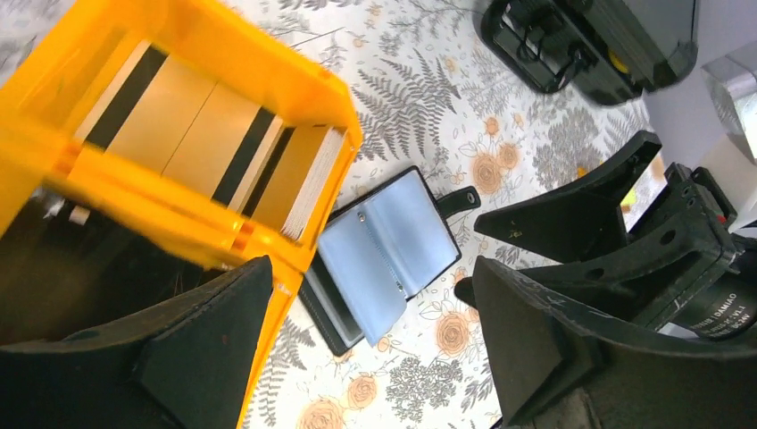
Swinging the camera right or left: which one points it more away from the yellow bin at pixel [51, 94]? right
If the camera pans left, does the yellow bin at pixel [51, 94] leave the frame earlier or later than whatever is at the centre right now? later
